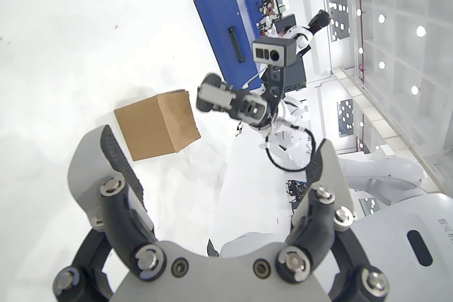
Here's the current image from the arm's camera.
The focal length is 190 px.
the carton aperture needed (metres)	0.107
